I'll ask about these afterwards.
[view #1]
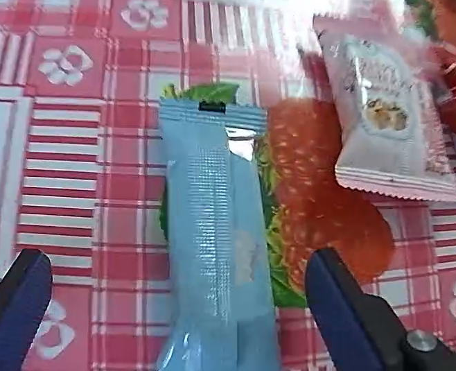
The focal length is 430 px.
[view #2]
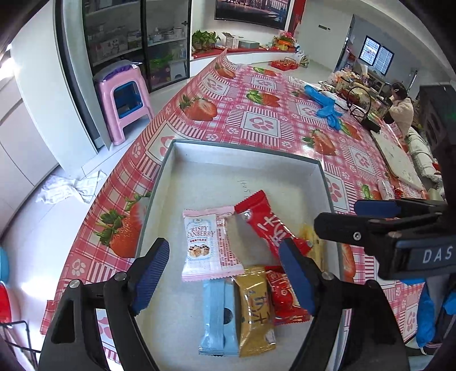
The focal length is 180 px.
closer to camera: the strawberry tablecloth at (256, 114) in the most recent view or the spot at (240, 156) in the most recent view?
The spot at (240, 156) in the most recent view is nearer.
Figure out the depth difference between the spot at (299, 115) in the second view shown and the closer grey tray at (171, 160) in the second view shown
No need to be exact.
Roughly 14 cm.
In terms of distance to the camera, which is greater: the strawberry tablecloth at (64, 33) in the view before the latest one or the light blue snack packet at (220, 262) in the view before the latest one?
The strawberry tablecloth is further away.
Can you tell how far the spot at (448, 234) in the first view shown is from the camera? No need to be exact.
The camera is 16 cm from the spot at (448, 234) in the first view shown.
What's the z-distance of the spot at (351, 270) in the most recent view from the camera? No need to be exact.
18 cm from the camera.
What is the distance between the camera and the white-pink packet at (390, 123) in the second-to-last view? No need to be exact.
The white-pink packet at (390, 123) in the second-to-last view sits about 14 cm away.
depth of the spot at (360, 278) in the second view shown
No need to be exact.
Estimated at 17 cm.
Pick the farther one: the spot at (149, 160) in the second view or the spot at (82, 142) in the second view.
My answer is the spot at (82, 142) in the second view.
